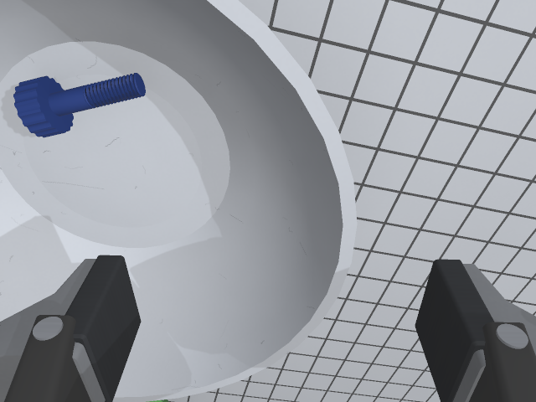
**Question:** whats the distance to the bolt at pixel (55,105) from the gripper fingers
**Answer:** It's 7.1 centimeters.

**Question:** After a 2 centimeters push forward along its pointing axis, is the end effector still shy of the bowl at pixel (177,183)? (yes/no)
**Answer:** Yes.

**Question:** How far does the bowl at pixel (177,183) sit to either side of the jaws?
**Answer:** Roughly 3.1 centimeters left.

